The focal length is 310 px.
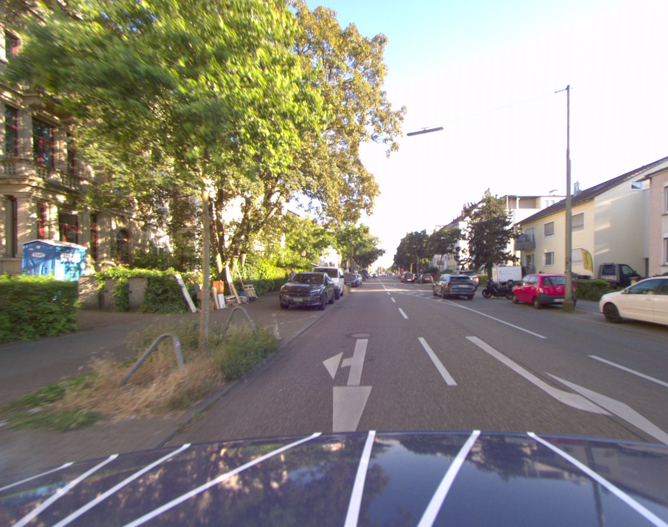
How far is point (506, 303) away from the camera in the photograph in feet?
49.4

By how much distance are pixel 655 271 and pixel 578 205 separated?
1092cm

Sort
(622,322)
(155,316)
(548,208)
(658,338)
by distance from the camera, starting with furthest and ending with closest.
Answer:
(548,208)
(155,316)
(622,322)
(658,338)

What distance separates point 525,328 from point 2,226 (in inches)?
746

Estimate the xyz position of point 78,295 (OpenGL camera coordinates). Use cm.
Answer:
(-592, -79, -813)

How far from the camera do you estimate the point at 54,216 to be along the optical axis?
14328mm

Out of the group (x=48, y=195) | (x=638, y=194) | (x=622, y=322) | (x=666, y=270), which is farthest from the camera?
(x=638, y=194)

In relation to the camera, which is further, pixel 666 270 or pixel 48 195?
pixel 666 270

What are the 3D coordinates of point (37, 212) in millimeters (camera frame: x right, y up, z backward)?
(-11520, 1939, -13936)

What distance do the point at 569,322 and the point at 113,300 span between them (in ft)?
51.1

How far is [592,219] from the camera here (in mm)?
23825

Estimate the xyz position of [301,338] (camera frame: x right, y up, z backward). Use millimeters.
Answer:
(-774, -1987, -8180)

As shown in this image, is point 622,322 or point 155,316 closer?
point 622,322

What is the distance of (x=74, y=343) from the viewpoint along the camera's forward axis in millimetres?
7655

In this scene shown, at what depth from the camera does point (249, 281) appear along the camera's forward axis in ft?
56.1

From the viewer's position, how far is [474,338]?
6.99m

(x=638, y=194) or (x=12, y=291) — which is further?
(x=638, y=194)

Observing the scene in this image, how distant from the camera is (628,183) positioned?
2319 cm

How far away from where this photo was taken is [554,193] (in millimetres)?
40329

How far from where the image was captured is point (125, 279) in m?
11.9

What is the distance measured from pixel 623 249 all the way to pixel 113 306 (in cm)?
3397

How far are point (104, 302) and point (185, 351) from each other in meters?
8.76

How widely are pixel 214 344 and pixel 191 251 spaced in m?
15.6
